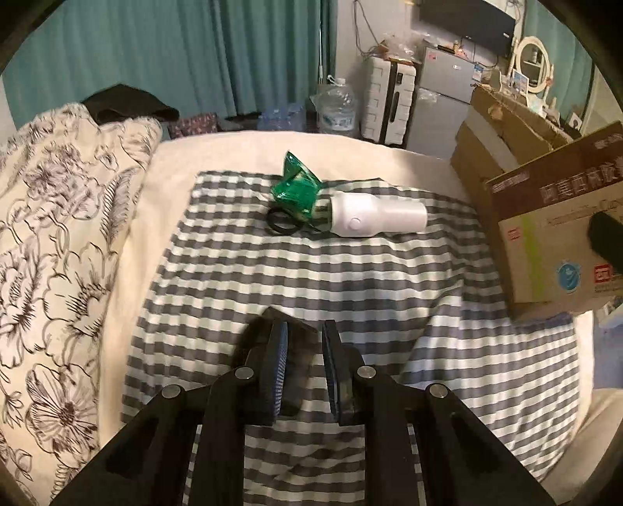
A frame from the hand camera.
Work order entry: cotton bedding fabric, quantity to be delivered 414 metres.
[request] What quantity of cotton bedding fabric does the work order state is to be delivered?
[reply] 414 metres
[request] the point at 305,333 or the cream mattress located at 241,152 nearer to camera
Return JSON.
[reply] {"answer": "point at 305,333"}
[request] Say which is more distant from the camera: the point at 157,151 or the point at 453,352. Return JSON.
[reply] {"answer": "point at 157,151"}
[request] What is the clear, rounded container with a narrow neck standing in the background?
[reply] It is a large transparent plastic water bottle.
[request] How far does the checked cloth located at 312,280 lie from the point of view of this shot? Measure in centimetres. Return JSON.
[reply] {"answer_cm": 21.2}
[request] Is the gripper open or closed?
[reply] The gripper is open.
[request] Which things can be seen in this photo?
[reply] The photo shows a checked cloth, a white cylindrical object, a shiny green packet, cardboard boxes, a floral fabric, a water bottle, a white suitcase, a grey refrigerator, an oval mirror, teal curtains and a black gripper.
[request] What is the depth value of the white suitcase located at 384,103? Measure in centimetres. Return JSON.
[reply] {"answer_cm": 111.5}
